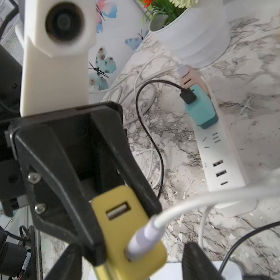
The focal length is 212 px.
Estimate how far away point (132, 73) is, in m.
0.667
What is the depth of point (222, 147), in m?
0.268
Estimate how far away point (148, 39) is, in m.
0.722
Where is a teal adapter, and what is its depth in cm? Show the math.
Position in the image: (201, 108)
Endpoints: (186, 111), (211, 100)
Apparent size = sqrt((211 - 186)^2 + (111 - 100)^2) = 27 px
Actual size ≈ 3.7 cm
Distance from the camera = focal length * actual size / apparent size = 212 * 3.7 / 27 = 29.1 cm
